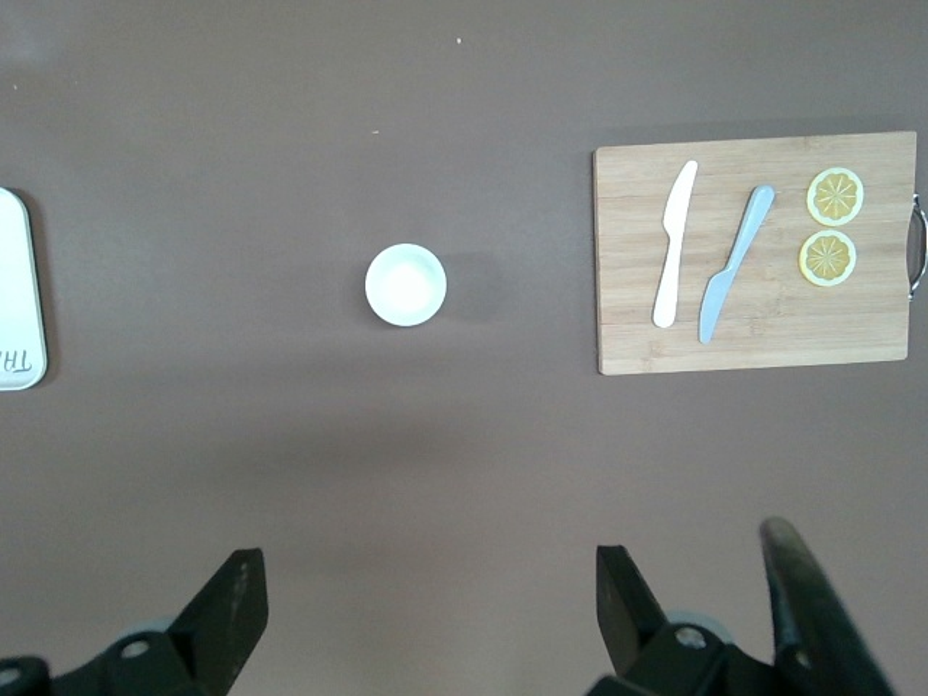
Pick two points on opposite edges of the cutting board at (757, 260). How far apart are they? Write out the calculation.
Physical size ~ 24.0 cm
Edges: (752, 139), (763, 366)
Size in pixels = sqrt((763 - 752)**2 + (366 - 139)**2) = 227 px
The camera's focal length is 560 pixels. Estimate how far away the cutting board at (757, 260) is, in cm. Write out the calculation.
Depth = focal length * physical size / size in pixels = 560 * 24.0 / 227 = 59.2 cm
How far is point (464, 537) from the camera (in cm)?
64.0
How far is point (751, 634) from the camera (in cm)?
65.0
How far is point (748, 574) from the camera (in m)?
0.641
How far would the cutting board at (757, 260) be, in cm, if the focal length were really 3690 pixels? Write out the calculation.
Depth = focal length * physical size / size in pixels = 3690 * 24.0 / 227 = 390.1 cm
